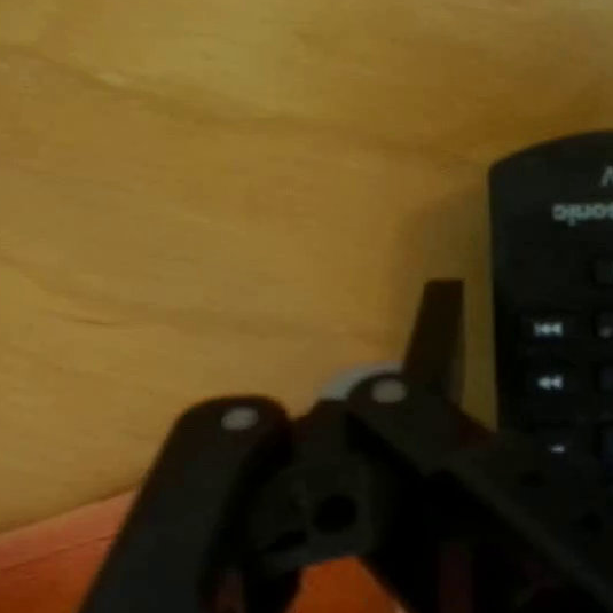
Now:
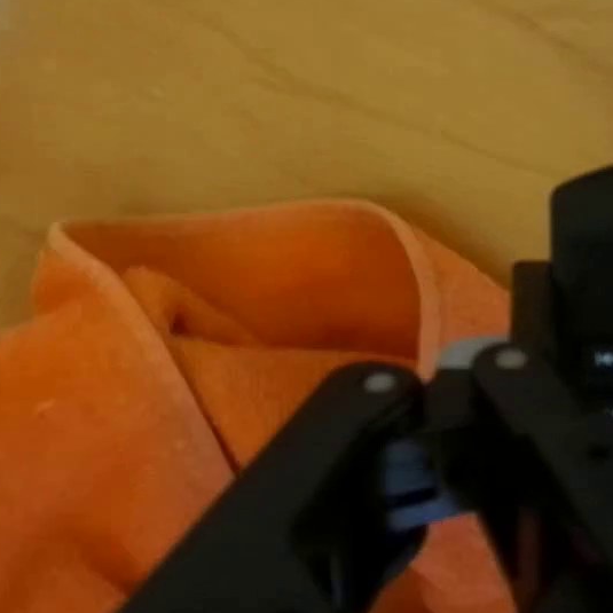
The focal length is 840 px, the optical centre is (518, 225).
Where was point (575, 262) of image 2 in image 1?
moved
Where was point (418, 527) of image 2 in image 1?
on the gripper
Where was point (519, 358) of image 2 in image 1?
on the gripper
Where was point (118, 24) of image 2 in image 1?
out of view
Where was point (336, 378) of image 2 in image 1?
on the gripper
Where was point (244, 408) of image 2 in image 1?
out of view
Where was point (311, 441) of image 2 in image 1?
on the gripper
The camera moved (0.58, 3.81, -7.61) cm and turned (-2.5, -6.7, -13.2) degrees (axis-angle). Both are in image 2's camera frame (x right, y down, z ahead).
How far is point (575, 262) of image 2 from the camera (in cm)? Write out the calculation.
Match in image 1: it moved, so can't triangulate
Depth ≈ 15.7 cm
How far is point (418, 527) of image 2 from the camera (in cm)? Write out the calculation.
Match in image 1: it moves with the camera, so can't triangulate
Depth ≈ 11.9 cm
